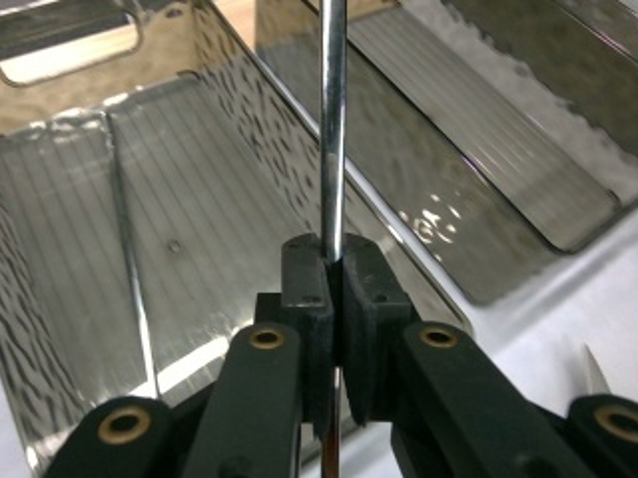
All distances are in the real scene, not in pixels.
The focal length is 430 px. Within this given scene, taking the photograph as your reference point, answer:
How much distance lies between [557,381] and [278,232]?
17.7 cm

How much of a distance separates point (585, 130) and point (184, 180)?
0.275 m

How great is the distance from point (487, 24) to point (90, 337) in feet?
1.134

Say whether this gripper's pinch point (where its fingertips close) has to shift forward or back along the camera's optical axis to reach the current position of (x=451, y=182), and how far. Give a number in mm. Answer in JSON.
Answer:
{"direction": "forward", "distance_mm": 112}

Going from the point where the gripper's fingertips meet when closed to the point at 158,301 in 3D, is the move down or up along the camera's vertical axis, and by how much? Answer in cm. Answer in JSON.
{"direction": "down", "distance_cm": 2.6}

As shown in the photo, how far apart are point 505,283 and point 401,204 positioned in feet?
0.247

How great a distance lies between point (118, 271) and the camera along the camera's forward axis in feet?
0.766

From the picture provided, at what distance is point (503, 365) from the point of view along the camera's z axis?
0.246 metres

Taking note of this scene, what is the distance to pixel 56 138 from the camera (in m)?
0.269

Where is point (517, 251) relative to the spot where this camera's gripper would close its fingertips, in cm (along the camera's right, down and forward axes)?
(9.1, -0.1, 9.7)

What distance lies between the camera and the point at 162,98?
0.297 metres

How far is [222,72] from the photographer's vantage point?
0.884 ft

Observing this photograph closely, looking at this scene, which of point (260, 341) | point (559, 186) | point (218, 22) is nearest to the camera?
point (260, 341)

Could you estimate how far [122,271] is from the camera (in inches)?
9.21

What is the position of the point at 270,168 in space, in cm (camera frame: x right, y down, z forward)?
(-3.1, -4.4, 27.0)

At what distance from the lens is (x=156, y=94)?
0.299m

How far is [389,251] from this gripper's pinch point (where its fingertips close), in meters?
0.085

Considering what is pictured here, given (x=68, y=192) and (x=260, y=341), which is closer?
(x=260, y=341)

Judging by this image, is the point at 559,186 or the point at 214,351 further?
the point at 559,186

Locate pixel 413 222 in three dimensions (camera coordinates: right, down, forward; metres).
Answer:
(0.057, -0.010, 0.269)

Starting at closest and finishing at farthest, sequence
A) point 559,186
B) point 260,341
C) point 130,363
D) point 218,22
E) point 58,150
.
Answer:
point 260,341
point 130,363
point 218,22
point 58,150
point 559,186

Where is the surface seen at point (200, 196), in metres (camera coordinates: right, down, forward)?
(-0.074, -0.027, 0.264)

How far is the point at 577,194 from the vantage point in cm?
31.2

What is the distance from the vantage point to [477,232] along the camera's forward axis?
0.226 m

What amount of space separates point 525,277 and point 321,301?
0.171 meters

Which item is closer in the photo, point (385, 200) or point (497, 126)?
point (385, 200)
